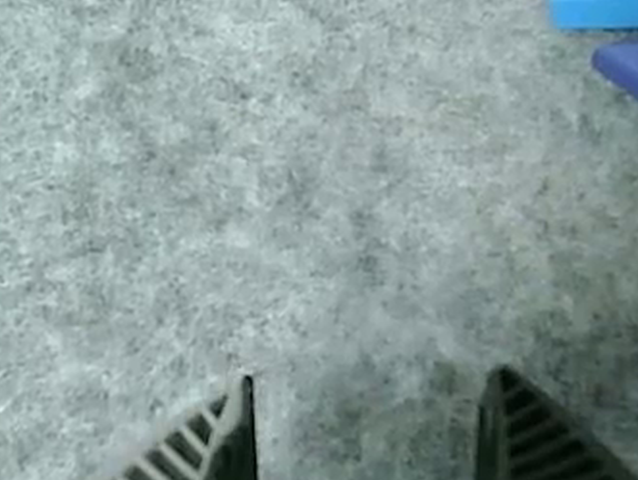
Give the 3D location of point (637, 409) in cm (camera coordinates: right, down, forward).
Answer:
(5.4, 2.9, 14.8)

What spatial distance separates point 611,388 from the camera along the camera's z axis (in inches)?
5.85

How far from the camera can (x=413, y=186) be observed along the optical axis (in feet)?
0.516

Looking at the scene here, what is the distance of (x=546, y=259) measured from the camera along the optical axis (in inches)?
6.00

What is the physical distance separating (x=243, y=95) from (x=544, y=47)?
5.5 cm

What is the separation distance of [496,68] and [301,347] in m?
0.061

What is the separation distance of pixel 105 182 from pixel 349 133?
0.047m

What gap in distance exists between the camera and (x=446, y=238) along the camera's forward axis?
6.04 inches

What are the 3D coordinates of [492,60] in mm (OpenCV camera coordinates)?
(31, -32, 157)

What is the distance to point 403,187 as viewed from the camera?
6.20 inches

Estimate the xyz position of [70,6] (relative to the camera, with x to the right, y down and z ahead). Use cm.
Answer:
(-4.8, -4.5, 17.0)

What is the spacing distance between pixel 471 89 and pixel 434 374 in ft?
0.168

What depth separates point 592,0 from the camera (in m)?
0.147

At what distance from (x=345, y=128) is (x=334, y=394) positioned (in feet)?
0.158

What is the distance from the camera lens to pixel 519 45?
15.6 cm

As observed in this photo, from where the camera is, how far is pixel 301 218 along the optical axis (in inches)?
6.29

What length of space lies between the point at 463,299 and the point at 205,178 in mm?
52

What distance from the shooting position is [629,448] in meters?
0.147
